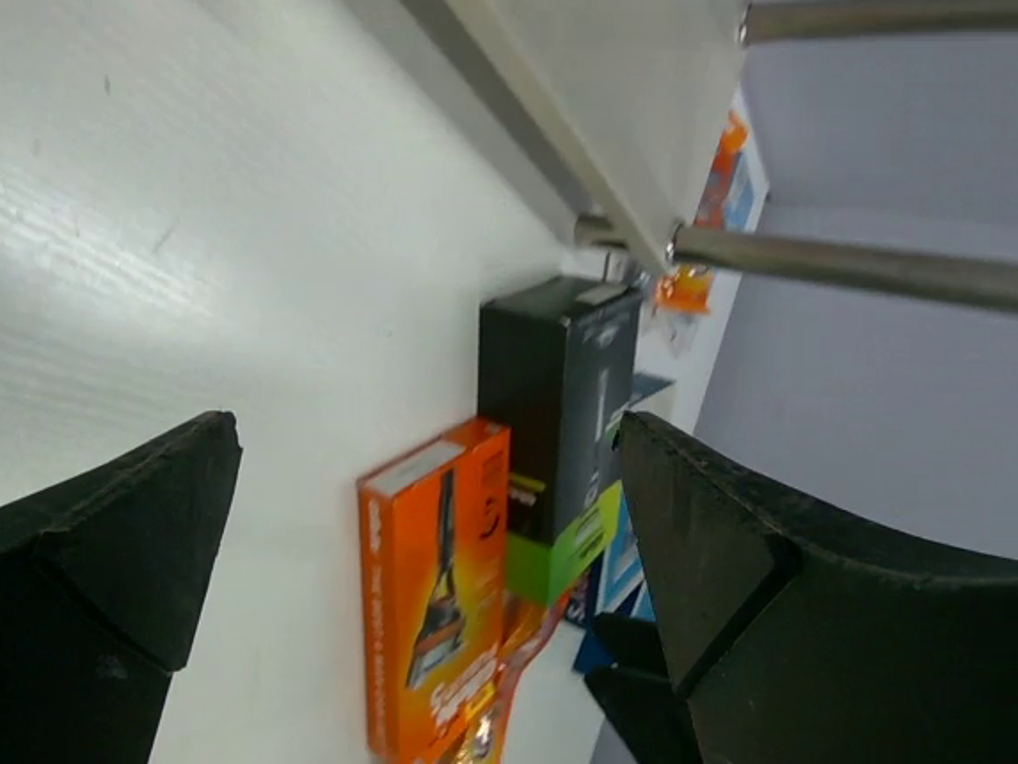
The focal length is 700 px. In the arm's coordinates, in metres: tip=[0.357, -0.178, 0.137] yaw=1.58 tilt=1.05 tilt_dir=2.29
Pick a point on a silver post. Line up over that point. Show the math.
Silver post: pixel (988, 9)
Spot straight below the gripper: (123, 333)
Error right in the image ≈ 0.390 m
Error up in the image ≈ 0.124 m
Image right, in the arm's axes = (cos(yaw), sin(yaw)) = (cos(1.58), sin(1.58)) = (-0.009, 1.000)
Image up, in the arm's axes = (-sin(yaw), cos(yaw)) = (-1.000, -0.009)
Move = error right × image right + error up × image up = 0.390 × (-0.009, 1.000) + 0.124 × (-1.000, -0.009) = (-0.128, 0.389) m
Target = tip + move = (0.357, -0.178) + (-0.128, 0.389) = (0.229, 0.211) m
Length of the move = √((-0.128)² + 0.389²) = 0.410 m
Lined up before moving (within 0.02 m)? 0.410 ≥ 0.02, so no
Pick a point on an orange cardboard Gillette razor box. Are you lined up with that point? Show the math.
Orange cardboard Gillette razor box: pixel (432, 507)
Spot straight below the gripper: (123, 333)
Error right in the image ≈ 0.133 m
Error up in the image ≈ -0.116 m
Image right, in the arm's axes = (cos(yaw), sin(yaw)) = (cos(1.58), sin(1.58)) = (-0.009, 1.000)
Image up, in the arm's axes = (-sin(yaw), cos(yaw)) = (-1.000, -0.009)
Move = error right × image right + error up × image up = 0.133 × (-0.009, 1.000) + (-0.116) × (-1.000, -0.009) = (0.115, 0.134) m
Target = tip + move = (0.357, -0.178) + (0.115, 0.134) = (0.472, -0.044) m
Length of the move = √(0.115² + 0.134²) = 0.177 m
Lined up (within 0.02 m)? 0.177 ≥ 0.02, so no
